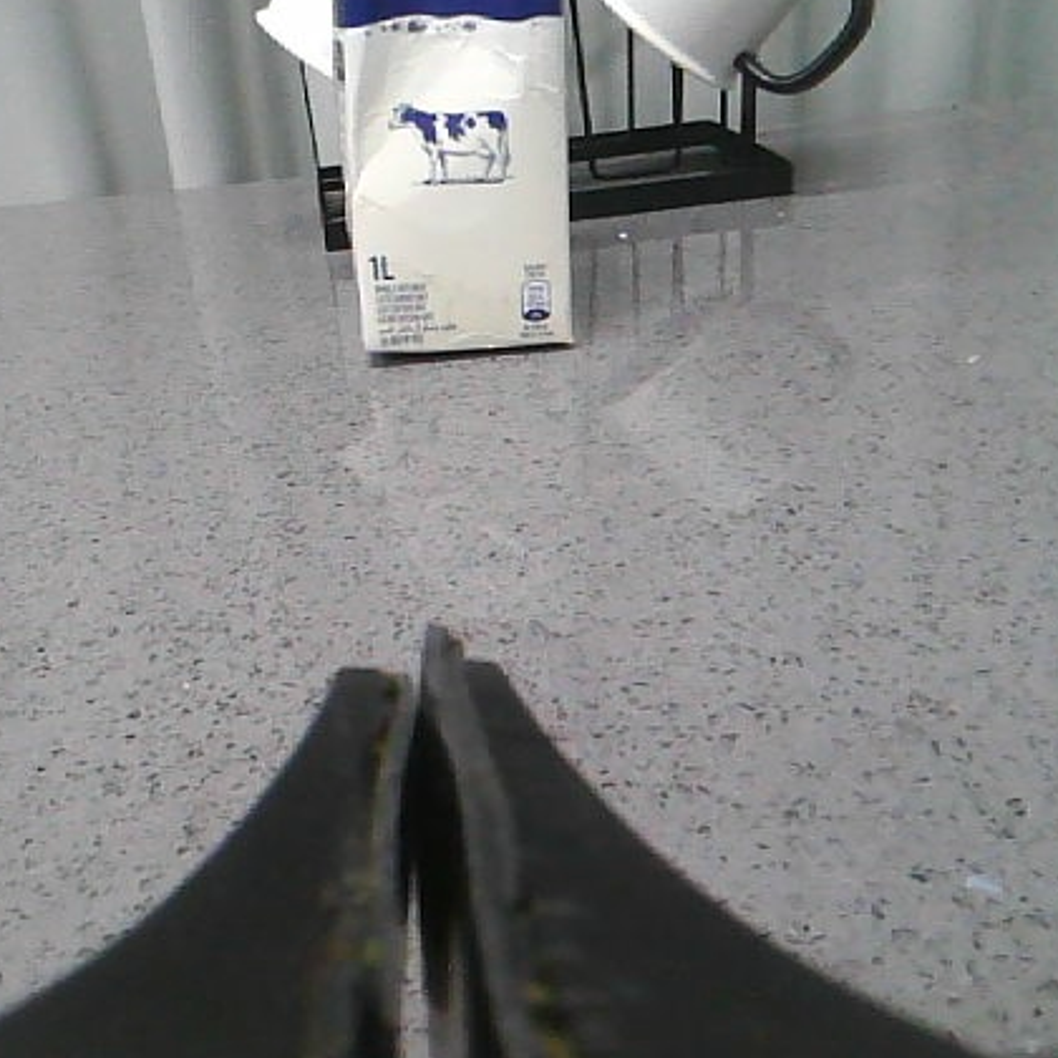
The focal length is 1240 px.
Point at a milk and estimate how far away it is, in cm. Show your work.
Position in the image: (449, 11)
Endpoints: (344, 134), (566, 124)
Apparent span = √((566 - 344)² + (134 - 124)²) = 222 px
Actual span ≈ 7.1 cm
Depth = focal length · actual span / apparent span = 1240 · 7.1 / 222 = 39.7 cm
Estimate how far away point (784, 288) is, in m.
0.471
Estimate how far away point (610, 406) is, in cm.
38.2
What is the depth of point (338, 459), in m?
0.367
